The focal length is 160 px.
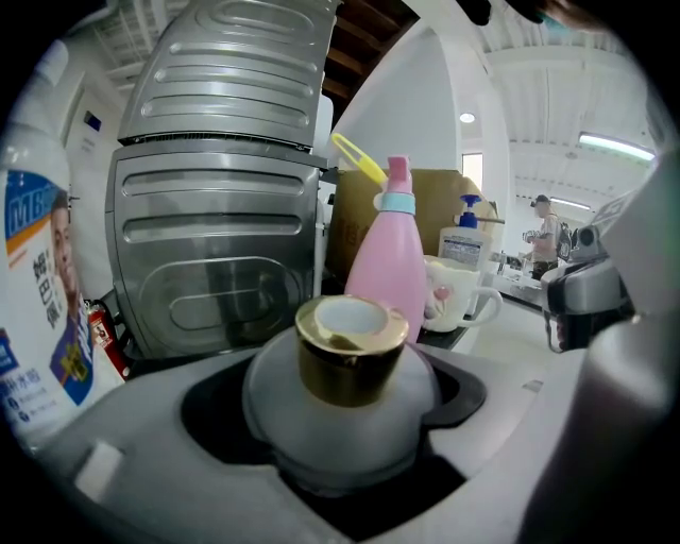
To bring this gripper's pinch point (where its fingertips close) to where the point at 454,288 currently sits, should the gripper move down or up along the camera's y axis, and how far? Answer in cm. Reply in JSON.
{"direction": "up", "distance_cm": 3.2}

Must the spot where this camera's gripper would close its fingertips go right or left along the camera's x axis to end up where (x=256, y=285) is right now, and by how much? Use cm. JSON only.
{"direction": "left", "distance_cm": 21.0}

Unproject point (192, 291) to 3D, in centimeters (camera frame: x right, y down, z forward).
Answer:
(-32.9, 4.8, 28.7)

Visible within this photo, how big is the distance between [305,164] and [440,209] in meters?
0.345

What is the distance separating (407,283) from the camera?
127 mm

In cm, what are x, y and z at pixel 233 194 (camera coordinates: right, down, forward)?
(-22.4, -16.1, 28.6)

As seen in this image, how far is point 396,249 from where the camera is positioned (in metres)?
0.125

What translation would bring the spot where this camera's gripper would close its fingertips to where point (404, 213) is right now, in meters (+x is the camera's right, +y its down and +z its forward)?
(0.048, -0.102, 0.017)

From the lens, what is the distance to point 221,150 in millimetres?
241

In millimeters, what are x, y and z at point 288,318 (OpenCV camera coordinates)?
(-145, 138, 441)

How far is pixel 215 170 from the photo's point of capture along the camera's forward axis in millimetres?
249

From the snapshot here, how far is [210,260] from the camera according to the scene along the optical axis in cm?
29.7

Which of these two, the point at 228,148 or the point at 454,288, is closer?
the point at 454,288

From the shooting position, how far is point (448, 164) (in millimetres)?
715

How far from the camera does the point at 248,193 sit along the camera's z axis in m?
0.303

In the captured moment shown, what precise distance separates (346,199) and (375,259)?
0.535 meters

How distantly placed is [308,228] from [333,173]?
0.880 metres

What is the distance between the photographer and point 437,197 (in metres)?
0.329

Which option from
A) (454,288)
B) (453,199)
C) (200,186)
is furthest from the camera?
(453,199)

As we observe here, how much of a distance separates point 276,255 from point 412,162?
3.535 feet

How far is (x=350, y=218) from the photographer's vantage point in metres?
0.587

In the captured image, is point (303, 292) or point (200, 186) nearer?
point (200, 186)

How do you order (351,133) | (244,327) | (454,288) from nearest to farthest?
1. (454,288)
2. (244,327)
3. (351,133)

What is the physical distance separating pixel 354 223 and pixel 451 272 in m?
0.450

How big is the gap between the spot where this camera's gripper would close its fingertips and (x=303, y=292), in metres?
0.358

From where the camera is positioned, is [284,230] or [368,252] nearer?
[368,252]

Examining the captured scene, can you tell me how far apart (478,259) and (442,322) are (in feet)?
0.412
